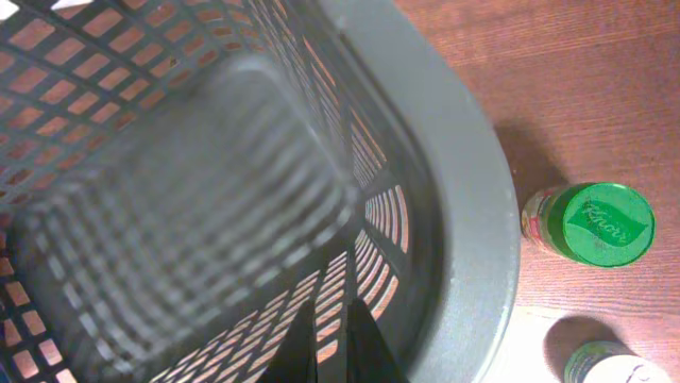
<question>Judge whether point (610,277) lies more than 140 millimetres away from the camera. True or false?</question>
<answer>true</answer>
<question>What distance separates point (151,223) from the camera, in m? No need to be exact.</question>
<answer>Point (151,223) is at a depth of 0.37 metres.</answer>
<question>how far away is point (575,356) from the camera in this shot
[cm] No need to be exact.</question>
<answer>From the viewpoint of this photo, point (575,356) is 33 centimetres away.</answer>
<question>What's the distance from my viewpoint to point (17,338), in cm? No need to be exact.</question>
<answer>In this image, the depth of point (17,338) is roughly 34 centimetres.</answer>
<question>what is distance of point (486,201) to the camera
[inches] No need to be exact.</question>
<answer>The depth of point (486,201) is 3 inches.</answer>
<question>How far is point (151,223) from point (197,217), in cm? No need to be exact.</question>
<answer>The straight-line distance between point (151,223) and point (197,217) is 5 centimetres.</answer>
